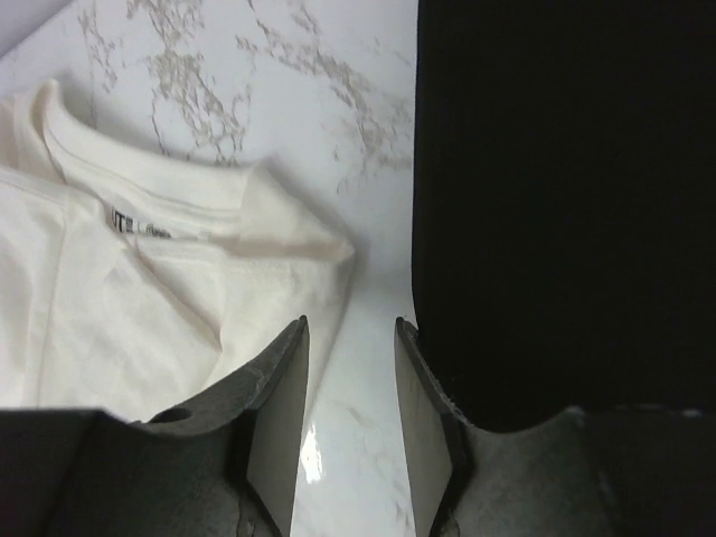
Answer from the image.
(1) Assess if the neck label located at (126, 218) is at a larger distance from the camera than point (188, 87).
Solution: Yes.
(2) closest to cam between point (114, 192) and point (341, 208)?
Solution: point (341, 208)
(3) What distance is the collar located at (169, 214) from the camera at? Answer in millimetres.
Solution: 221
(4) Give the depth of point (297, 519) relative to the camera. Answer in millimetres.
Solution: 204
